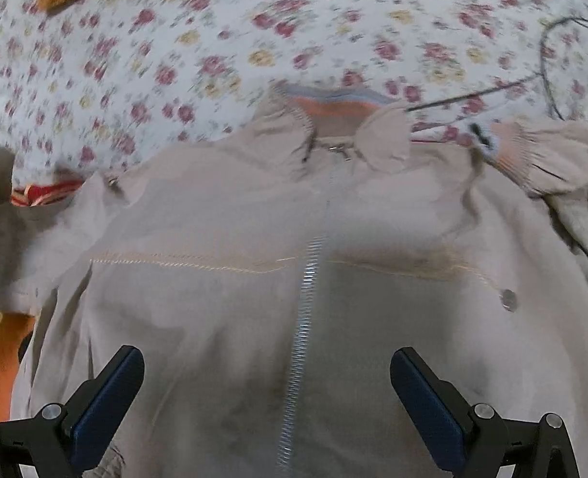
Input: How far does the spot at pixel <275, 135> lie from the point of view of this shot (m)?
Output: 0.287 metres
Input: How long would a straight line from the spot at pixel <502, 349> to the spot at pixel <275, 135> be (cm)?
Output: 26.7 centimetres
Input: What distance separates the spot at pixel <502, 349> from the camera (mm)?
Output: 133 millimetres
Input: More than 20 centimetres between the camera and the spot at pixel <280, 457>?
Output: no
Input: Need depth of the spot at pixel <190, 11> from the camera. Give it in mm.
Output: 277 millimetres
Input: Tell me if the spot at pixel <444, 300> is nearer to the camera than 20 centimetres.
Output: yes
